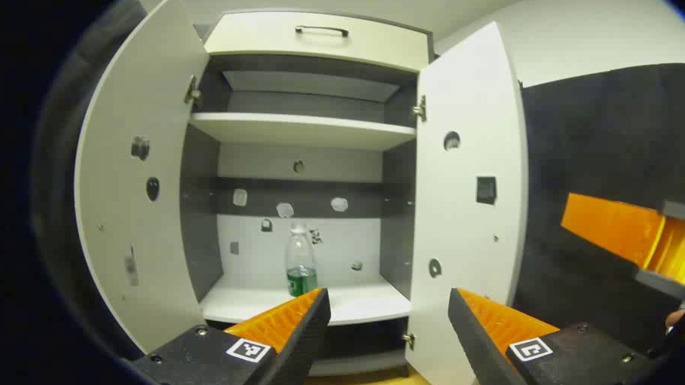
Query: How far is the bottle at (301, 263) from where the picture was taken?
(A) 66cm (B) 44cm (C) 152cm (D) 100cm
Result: B
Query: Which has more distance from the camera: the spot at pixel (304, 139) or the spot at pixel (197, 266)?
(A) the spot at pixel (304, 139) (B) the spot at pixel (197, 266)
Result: A
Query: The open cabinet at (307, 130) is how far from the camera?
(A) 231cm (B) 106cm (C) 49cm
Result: C
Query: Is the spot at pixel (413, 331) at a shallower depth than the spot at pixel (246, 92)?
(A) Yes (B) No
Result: A
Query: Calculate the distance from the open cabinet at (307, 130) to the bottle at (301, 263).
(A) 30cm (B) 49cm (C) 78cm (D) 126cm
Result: A
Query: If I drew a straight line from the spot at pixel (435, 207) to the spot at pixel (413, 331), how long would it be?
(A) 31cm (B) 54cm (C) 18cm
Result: A
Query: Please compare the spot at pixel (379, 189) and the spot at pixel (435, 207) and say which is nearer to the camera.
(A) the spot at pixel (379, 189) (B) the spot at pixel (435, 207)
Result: B
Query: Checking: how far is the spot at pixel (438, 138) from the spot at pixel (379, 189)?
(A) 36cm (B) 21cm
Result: A
